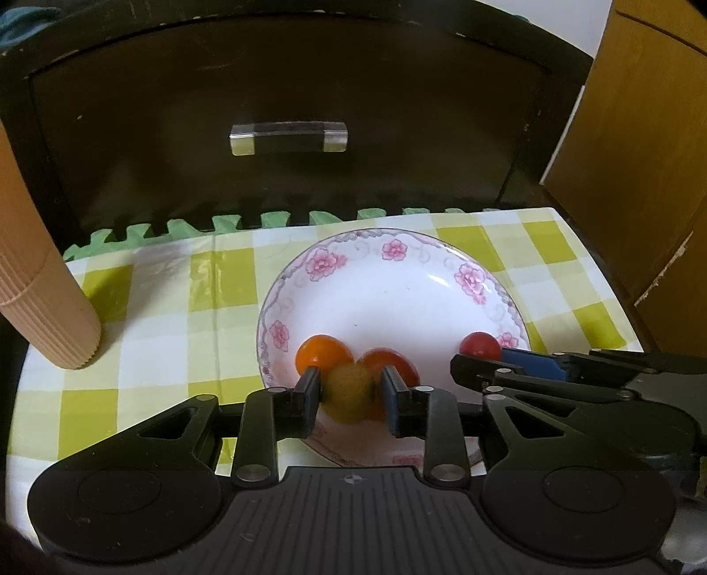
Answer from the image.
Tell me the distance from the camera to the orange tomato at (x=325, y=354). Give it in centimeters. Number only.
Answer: 18.4
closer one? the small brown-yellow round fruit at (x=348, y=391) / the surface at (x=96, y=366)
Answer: small brown-yellow round fruit at (x=348, y=391)
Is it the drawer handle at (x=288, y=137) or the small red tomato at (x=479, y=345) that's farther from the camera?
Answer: drawer handle
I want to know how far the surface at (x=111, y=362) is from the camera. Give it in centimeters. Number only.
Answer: 19.4
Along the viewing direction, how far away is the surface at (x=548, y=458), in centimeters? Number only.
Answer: 5.8
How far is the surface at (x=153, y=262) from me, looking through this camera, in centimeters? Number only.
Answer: 24.9
